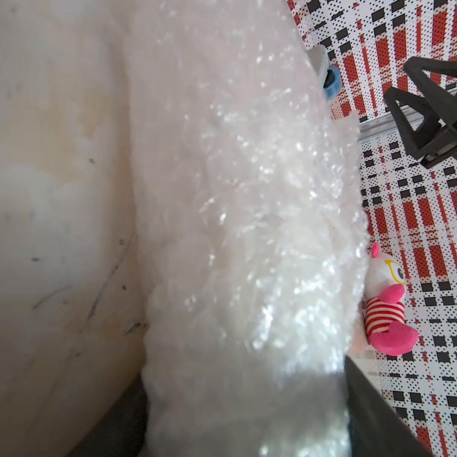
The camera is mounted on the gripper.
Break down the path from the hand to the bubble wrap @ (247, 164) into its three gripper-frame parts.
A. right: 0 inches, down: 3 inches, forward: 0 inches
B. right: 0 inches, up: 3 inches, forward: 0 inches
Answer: B
